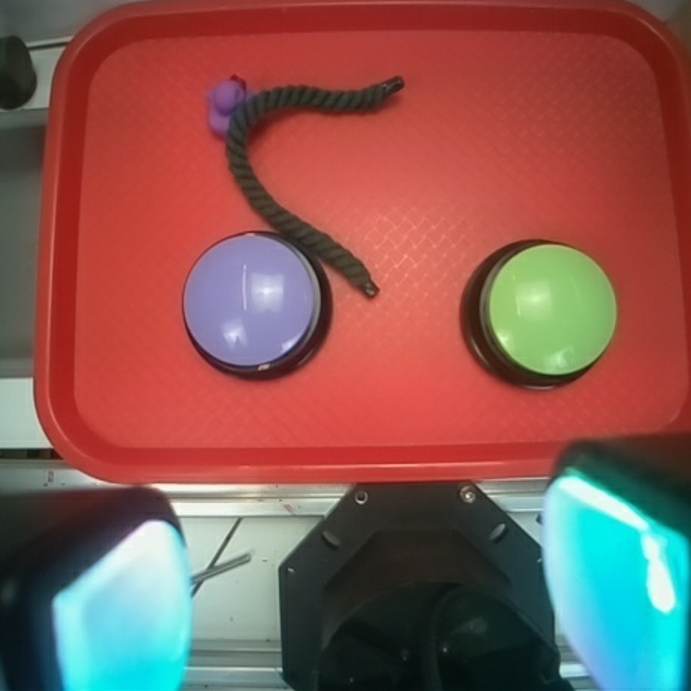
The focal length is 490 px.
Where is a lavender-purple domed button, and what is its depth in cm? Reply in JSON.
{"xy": [255, 296], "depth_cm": 26.3}
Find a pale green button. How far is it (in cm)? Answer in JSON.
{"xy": [551, 305], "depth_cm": 25.5}
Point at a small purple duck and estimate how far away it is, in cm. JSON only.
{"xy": [227, 99], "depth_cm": 28.8}
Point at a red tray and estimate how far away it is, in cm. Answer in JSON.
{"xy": [411, 423], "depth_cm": 28.6}
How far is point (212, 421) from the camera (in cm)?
28.4
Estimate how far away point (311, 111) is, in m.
0.301
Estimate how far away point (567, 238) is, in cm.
29.7
